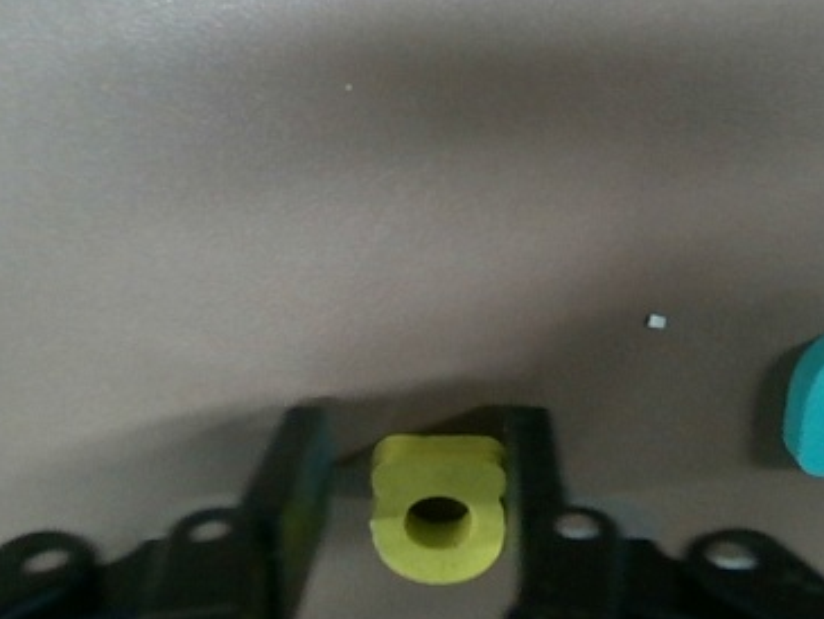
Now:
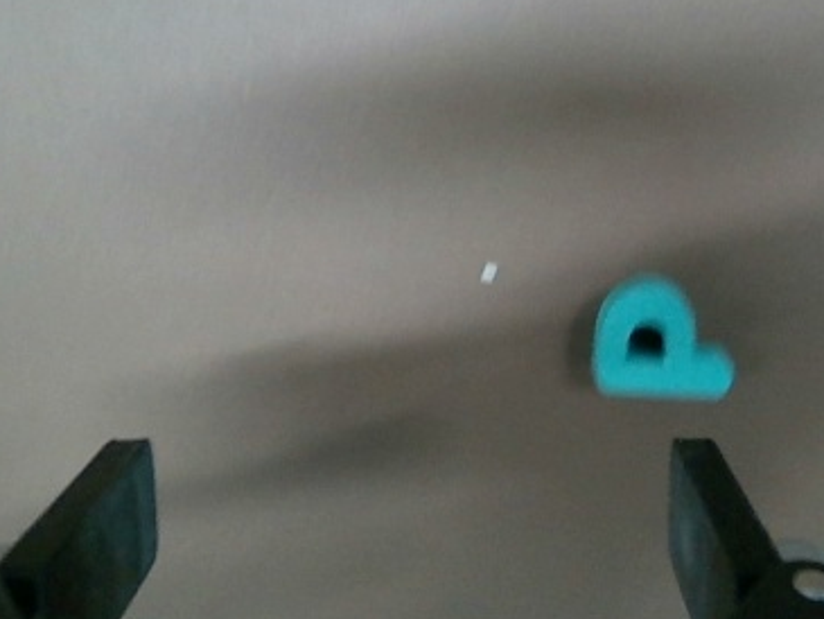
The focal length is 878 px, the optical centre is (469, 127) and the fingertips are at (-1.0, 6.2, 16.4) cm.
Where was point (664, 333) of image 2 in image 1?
out of view
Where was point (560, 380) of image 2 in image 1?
[748, 457]
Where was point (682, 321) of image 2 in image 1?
out of view
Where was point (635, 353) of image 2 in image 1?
out of view
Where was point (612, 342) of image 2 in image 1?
[820, 413]
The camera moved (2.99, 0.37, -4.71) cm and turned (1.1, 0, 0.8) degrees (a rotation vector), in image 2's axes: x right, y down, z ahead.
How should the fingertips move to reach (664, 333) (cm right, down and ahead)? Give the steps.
Same point in image 1: out of view, so can't triangulate
Depth by eye ≈ 19.9 cm
Right of the camera = (x - centre x) · depth / focal length = (664 - 469) · 19.9 / 878 = 4.4 cm
Down from the camera = (y - centre y) · depth / focal length = (333 - 127) · 19.9 / 878 = 4.7 cm
Offset = (right, down, depth) - fingertips = (4.4, 4.7, 19.9) - (-1.0, 6.2, 16.4) = (5.4, -1.5, 3.5) cm
Between the fingers? no
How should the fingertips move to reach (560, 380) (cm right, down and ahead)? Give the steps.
Same point in image 1: (748, 457)
Lens distortion: small
With the camera's turn undone = (748, 457) rotated by (-1.1, 0, -0.8) degrees = (755, 472)
Parallax in x = 755 - 560 = 195 px
Pixels from centre = 755 - 469 = 286 px
Depth = (focal length · move right - pixels from centre · move ahead) / parallax = (878 · 2.99 - 286 · (-4.71)) / 195 = (2625.22 - (-1347.06)) / 195 = 3972.28 / 195 = 20.4 cm
Right of the camera = (x - centre x) · depth / focal length = (560 - 469) · 20.4 / 878 = 2.1 cm
Down from the camera = (y - centre y) · depth / focal length = (380 - 127) · 20.4 / 878 = 5.9 cm
Offset = (right, down, depth) - fingertips = (2.1, 5.9, 20.4) - (-1.0, 6.2, 16.4) = (3.1, -0.3, 4.0) cm
Between the fingers? no
